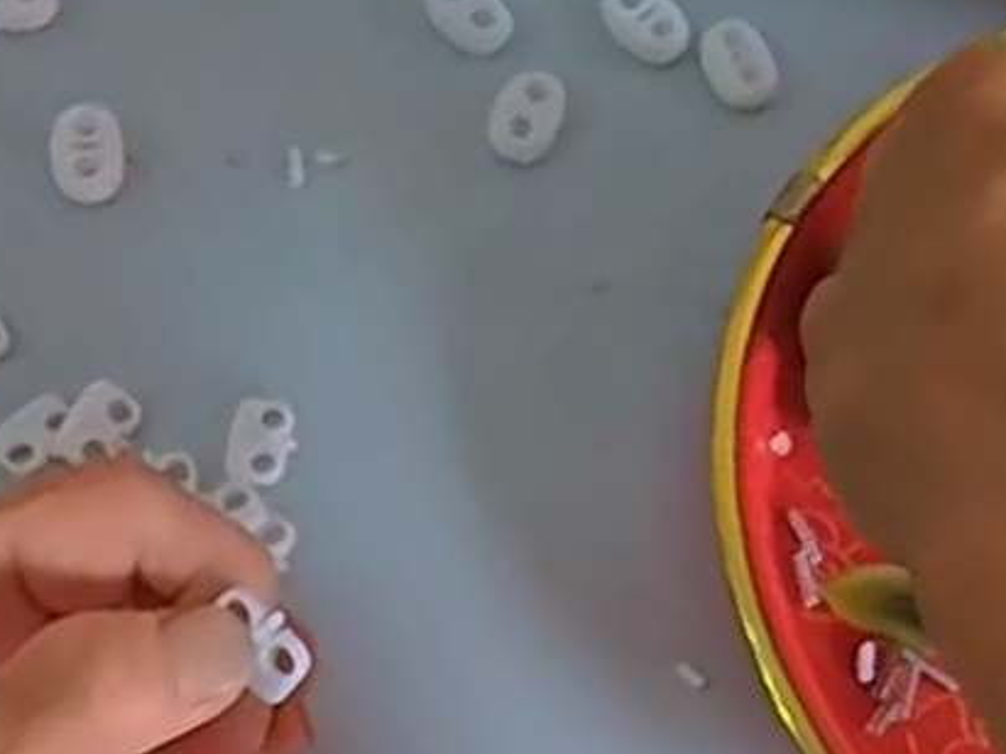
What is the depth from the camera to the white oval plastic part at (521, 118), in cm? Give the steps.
Edges: (526, 70), (526, 166)
Real span across the view ≈ 2.1 cm
Span in the image = 166 - 70 = 96 px
Focal length ≈ 1600 px
Depth = focal length · real span / span in the image = 1600 · 2.1 / 96 = 35.0 cm
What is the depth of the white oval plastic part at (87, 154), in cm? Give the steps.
Edges: (87, 102), (87, 206)
Real span across the view ≈ 2.2 cm
Span in the image = 206 - 102 = 104 px
Depth = focal length · real span / span in the image = 1600 · 2.2 / 104 = 33.8 cm
